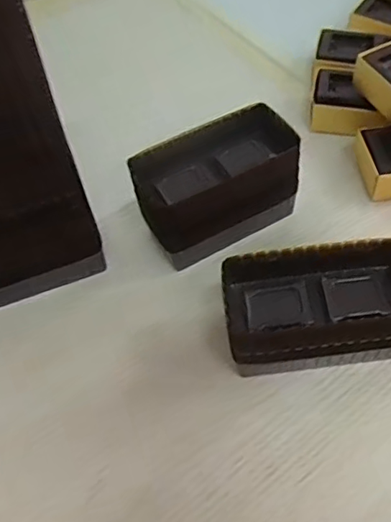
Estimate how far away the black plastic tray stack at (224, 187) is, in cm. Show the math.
Edge pixels: (143, 218), (300, 139)
True span ≈ 13.2 cm
Span in the image = √((300 − 143)² + (218 − 139)²) = 176 px
Focal length ≈ 550 px
Distance = focal length × true span ÷ span in the image = 550 × 13.2 ÷ 176 = 41.2 cm
